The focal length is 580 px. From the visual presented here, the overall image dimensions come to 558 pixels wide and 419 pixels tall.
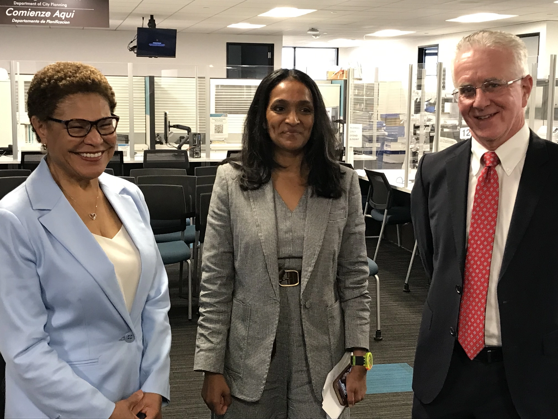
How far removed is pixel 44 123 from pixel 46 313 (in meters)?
0.44

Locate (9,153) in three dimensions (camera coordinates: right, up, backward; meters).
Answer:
(-3.58, 0.74, -7.75)

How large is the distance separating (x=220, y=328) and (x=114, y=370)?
0.36m

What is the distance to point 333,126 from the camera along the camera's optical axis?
176 cm

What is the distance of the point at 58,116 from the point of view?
52.7 inches

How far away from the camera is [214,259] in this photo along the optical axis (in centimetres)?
164

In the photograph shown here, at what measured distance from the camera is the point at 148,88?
8273mm

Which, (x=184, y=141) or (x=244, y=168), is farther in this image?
(x=184, y=141)

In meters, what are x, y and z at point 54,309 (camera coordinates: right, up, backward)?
(-0.50, -0.22, -1.29)

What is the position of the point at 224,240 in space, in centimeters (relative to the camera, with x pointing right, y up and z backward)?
(-15, -9, -165)

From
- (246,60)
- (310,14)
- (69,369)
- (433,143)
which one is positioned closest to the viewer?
(69,369)

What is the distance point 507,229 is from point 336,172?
0.49m

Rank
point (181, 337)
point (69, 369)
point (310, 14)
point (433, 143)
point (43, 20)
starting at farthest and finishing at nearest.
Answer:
point (310, 14), point (43, 20), point (433, 143), point (181, 337), point (69, 369)

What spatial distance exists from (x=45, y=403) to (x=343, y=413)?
0.81 meters

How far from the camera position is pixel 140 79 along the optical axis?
8258mm

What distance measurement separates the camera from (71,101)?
4.42 feet

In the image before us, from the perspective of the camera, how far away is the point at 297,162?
1702mm

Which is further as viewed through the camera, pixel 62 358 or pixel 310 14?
pixel 310 14

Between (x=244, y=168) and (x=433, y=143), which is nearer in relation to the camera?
(x=244, y=168)

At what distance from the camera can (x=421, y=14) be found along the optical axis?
443 inches

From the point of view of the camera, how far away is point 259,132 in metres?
1.68

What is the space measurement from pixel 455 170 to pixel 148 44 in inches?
429

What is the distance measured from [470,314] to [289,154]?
2.15 feet
